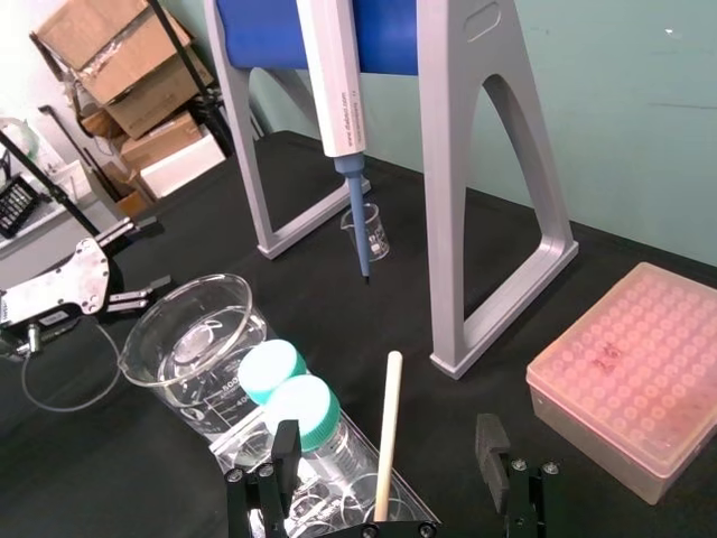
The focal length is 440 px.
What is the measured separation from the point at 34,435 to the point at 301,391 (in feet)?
1.266

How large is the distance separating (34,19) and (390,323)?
2.553 metres

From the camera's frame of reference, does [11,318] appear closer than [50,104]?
Yes

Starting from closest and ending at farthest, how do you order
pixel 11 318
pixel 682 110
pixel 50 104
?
pixel 11 318, pixel 682 110, pixel 50 104

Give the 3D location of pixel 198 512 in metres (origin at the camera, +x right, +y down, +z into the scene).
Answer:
(-0.119, 0.171, 0.316)

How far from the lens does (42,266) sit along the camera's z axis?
116.3 centimetres

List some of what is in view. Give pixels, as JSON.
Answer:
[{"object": "thermometer", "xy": [385, 433]}]

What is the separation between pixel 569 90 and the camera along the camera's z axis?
25.19 inches

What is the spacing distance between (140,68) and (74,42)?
208 mm

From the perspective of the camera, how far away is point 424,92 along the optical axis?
0.761ft

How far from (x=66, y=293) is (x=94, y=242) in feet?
0.180

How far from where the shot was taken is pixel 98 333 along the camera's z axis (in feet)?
1.735

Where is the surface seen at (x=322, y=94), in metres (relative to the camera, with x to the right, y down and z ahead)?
(-0.025, -0.110, 0.267)

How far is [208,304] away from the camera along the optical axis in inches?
12.70

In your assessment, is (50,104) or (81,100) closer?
(81,100)

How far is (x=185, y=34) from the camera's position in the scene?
1.587 metres

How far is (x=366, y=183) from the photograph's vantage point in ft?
1.869

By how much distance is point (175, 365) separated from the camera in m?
0.299
